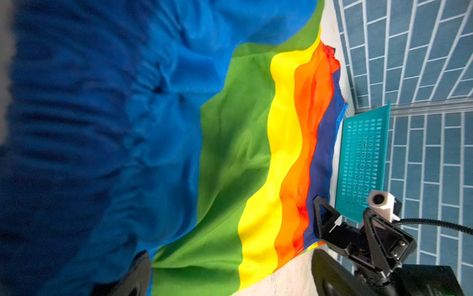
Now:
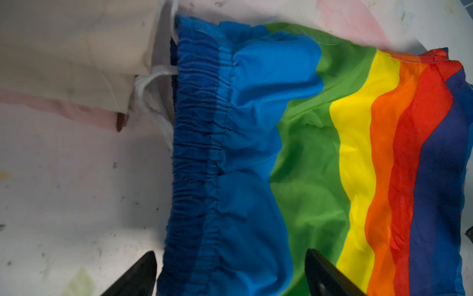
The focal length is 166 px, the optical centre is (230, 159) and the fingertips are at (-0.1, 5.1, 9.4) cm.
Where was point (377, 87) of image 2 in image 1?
[300, 58]
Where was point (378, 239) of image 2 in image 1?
[287, 195]
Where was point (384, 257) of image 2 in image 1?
[290, 211]
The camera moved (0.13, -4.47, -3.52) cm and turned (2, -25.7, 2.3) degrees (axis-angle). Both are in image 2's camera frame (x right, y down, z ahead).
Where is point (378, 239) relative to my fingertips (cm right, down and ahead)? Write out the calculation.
Same point in image 1: (287, 195)
Lens distortion: small
Without the rotation = (287, 195) rotated by (-2, 25.7, -2.3) degrees = (398, 209)
Shift in y = 209 − 239 = -30 px
Pixels from centre = 209 − 159 = 50 px
Depth = (focal length × move down − pixels from centre × move ahead) / shift = (166 × (-4.47) − 50 × (-3.52)) / (-30) = (-742.02 − (-176)) / (-30) = -566.02 / (-30) = 18.9 cm
Right of the camera ≈ 16.9 cm
Down from the camera ≈ 8.5 cm
From the fingertips = (right, down, depth) − fingertips = (16.9, 8.5, 18.9) − (-0.1, 5.1, 9.4) = (17.0, 3.4, 9.5) cm
Between the fingers? no
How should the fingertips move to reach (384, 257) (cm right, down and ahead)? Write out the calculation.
Same point in image 1: (290, 211)
Lens distortion: small
Without the rotation = (290, 211) rotated by (-2, 25.7, -2.3) degrees = (405, 232)
Shift in y = 232 − 257 = -25 px
Pixels from centre = 232 − 159 = 73 px
Depth = (focal length × move down − pixels from centre × move ahead) / shift = (166 × (-4.47) − 73 × (-3.52)) / (-25) = (-742.02 − (-256.96)) / (-25) = -485.06 / (-25) = 19.4 cm
Right of the camera ≈ 18.1 cm
Down from the camera ≈ 10.7 cm
From the fingertips = (right, down, depth) − fingertips = (18.1, 10.7, 19.4) − (-0.1, 5.1, 9.4) = (18.2, 5.6, 10.0) cm
Between the fingers? no
